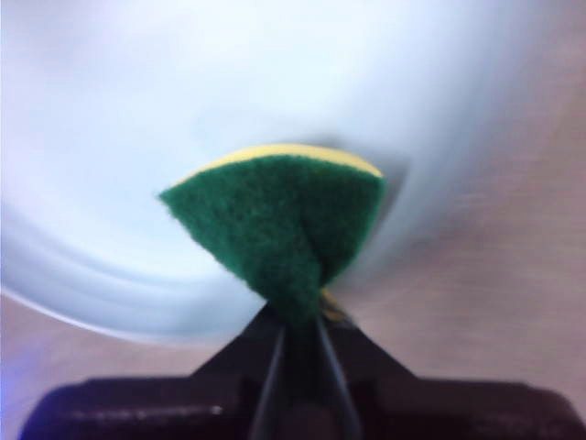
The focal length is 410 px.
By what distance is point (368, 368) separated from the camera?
0.084m

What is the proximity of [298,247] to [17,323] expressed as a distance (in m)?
0.215

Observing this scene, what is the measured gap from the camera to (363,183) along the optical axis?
13.7 centimetres

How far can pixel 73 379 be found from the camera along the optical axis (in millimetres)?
244

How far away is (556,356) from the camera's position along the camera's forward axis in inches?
11.20

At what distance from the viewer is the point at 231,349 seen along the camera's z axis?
9.0cm

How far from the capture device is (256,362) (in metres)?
0.086

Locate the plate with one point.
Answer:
(137, 119)

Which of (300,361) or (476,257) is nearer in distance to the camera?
(300,361)

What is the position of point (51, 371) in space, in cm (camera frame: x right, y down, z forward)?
(-14.6, 9.0, 24.3)

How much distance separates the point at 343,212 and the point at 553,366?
244 mm

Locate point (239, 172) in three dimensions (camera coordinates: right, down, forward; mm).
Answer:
(-19, -14, 128)

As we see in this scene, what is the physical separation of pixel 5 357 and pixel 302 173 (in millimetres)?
227

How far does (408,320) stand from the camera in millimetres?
272

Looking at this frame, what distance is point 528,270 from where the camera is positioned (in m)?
0.288

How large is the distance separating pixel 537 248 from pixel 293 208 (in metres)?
0.240

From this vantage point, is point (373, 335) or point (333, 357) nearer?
point (333, 357)
